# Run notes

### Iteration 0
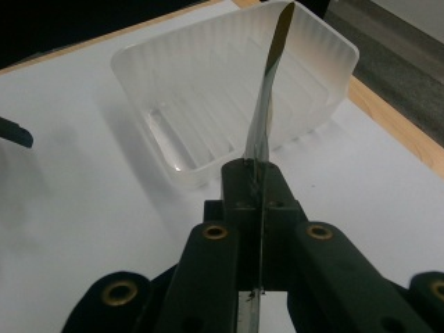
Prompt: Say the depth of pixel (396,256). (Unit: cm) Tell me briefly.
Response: About 29 centimetres from the camera.

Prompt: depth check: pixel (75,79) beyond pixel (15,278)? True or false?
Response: True.


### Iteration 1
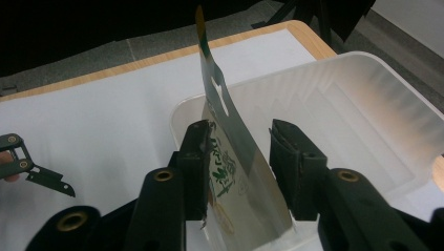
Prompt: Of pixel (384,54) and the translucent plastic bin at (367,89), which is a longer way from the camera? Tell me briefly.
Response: It would be pixel (384,54).

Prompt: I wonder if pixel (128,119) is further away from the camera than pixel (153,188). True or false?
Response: True.

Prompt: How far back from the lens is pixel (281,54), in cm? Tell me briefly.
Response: 38 centimetres, roughly.

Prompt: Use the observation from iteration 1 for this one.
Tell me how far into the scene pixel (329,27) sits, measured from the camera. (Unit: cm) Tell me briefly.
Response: Somewhere near 116 centimetres.

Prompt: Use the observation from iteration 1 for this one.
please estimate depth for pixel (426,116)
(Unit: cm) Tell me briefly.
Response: It's 21 centimetres away.

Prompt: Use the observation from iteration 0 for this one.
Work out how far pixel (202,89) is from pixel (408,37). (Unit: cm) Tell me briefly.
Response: Somewhere around 158 centimetres.

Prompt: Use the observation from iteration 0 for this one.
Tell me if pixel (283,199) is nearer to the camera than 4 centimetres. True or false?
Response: False.

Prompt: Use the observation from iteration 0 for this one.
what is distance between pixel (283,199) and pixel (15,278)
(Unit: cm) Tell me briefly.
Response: Approximately 29 centimetres.

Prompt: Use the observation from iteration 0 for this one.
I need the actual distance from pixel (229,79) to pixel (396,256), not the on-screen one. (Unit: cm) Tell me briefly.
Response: Roughly 27 centimetres.

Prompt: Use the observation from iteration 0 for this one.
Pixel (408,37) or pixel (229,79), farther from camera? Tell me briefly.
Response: I think pixel (408,37).

